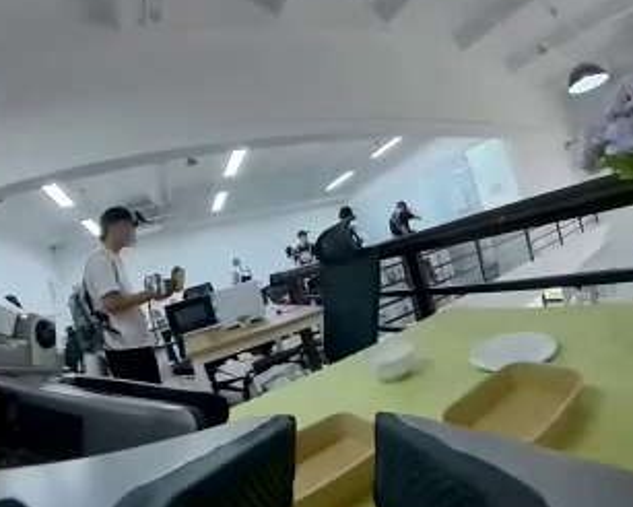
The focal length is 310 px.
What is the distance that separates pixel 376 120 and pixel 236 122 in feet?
4.911

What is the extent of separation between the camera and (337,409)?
1.638 feet

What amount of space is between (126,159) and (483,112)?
14.556ft

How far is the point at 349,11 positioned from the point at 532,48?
8.891ft

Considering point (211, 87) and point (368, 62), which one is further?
point (368, 62)

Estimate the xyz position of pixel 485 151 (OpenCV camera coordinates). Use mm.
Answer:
(2945, -1806, 4888)

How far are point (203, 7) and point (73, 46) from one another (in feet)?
3.924

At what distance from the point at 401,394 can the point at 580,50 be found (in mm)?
5302

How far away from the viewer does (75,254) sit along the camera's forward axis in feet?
15.068

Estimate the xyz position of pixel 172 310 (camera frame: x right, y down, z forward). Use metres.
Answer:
(-1.068, 0.415, 2.180)

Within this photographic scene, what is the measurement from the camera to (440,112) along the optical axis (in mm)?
3569

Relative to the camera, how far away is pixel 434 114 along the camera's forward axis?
11.537 feet

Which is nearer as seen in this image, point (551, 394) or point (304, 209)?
point (551, 394)

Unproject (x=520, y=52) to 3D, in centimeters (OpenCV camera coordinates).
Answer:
(291.7, -293.9, 353.8)

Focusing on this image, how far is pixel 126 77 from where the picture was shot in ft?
7.014

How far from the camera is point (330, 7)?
2894 millimetres

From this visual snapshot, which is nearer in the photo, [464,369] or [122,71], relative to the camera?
[464,369]

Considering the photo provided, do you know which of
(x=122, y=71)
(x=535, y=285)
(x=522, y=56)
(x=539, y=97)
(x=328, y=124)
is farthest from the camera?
(x=539, y=97)

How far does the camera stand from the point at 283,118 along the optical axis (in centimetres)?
270.1

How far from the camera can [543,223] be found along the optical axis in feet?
2.359

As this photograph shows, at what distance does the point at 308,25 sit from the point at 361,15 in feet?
2.350

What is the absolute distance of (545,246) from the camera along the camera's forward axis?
427.2cm

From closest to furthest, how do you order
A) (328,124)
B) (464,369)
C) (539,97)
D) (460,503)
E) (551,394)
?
(460,503) → (551,394) → (464,369) → (328,124) → (539,97)
